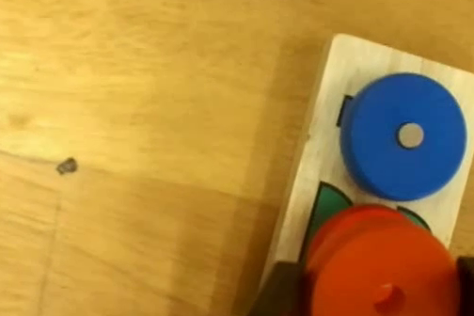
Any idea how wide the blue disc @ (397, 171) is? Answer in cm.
I'd put it at 3.7 cm.
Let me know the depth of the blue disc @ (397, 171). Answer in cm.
20.2 cm, roughly.
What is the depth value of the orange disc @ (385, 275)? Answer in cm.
That's 15.5 cm.
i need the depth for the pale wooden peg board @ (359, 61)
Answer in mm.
Roughly 208 mm.
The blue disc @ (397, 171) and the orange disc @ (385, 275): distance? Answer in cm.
Estimated: 5.5 cm.
